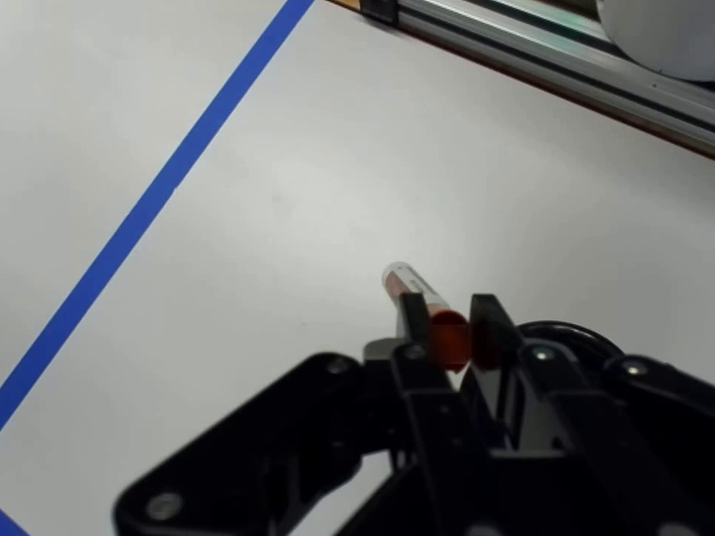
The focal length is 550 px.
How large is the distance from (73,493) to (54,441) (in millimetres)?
43

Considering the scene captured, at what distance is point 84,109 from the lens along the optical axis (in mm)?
506

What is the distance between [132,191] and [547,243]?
347mm

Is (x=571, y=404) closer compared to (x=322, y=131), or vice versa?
(x=571, y=404)

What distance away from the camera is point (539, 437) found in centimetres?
10.8

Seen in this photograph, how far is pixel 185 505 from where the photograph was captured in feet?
0.268

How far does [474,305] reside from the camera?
16.1 centimetres

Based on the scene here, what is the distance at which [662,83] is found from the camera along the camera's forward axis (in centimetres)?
39.7

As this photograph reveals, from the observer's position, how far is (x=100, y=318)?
44.1cm

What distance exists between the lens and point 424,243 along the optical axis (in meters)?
0.424

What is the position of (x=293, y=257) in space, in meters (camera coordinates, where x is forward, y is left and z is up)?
(0.434, 0.052, 0.009)

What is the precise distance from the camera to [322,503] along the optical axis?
0.376m

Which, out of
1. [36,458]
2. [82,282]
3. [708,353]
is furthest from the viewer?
[82,282]

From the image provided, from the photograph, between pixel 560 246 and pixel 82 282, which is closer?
pixel 560 246

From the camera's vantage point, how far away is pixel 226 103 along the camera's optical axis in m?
0.486

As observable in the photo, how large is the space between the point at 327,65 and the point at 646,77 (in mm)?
253

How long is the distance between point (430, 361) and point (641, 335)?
0.318 metres

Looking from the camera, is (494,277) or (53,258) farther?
(53,258)

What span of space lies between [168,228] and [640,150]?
15.06 inches

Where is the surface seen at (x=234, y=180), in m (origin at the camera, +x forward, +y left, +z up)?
(0.462, 0.104, 0.074)

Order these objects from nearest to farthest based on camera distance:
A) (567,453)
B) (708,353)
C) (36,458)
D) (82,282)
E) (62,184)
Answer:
(567,453), (708,353), (36,458), (82,282), (62,184)

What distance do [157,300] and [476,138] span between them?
0.289 meters

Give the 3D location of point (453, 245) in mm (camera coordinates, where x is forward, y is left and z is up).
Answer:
(421, -73, 17)
